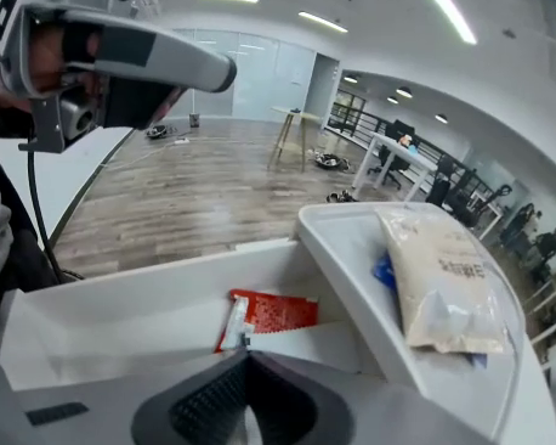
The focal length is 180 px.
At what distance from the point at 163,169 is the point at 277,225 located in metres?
1.52

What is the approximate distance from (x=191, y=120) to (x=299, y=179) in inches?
114.60

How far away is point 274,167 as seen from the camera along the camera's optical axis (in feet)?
8.19

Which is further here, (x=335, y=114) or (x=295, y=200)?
(x=335, y=114)

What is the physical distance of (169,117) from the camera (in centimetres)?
413.2

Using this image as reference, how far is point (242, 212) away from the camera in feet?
5.14

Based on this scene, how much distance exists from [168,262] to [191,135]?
292.1 cm

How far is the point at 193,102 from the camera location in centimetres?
419.3

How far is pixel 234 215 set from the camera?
150.6 cm

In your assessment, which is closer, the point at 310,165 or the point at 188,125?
the point at 310,165

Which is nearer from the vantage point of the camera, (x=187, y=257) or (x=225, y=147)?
(x=187, y=257)

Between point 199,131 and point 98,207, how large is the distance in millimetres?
2630

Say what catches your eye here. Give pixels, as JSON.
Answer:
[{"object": "red packet", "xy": [272, 311]}]

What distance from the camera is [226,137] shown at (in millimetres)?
3221

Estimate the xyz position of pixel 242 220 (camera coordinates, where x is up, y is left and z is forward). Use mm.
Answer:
(19, 289, 1479)

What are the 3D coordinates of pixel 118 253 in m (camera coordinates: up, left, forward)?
(-0.164, 1.060, 0.944)

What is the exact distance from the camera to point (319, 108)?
5456mm

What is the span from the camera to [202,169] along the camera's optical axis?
205.5 cm
